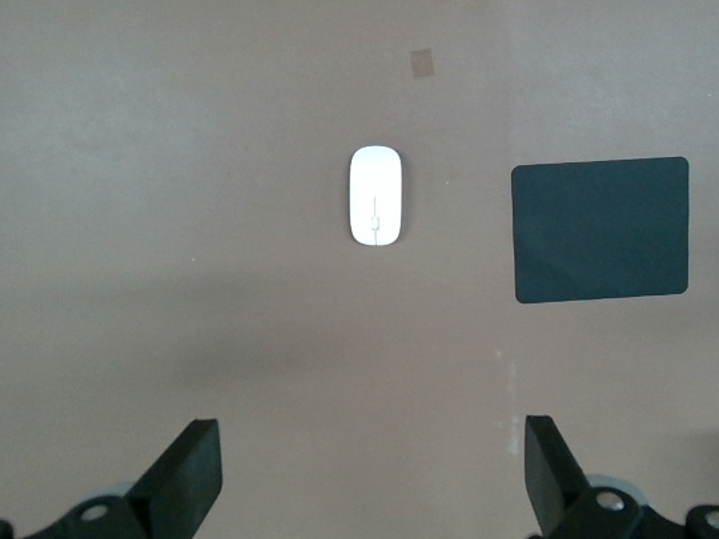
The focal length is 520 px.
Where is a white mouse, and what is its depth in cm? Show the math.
Pixel: (374, 165)
Edges: (375, 145), (375, 245)
Size in the image = 245 - 145 = 100 px
Real size ≈ 11.3 cm
Depth = focal length × real size / size in the image = 520 × 11.3 / 100 = 58.8 cm
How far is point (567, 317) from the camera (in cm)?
61.4
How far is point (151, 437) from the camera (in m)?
0.631
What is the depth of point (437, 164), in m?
0.589
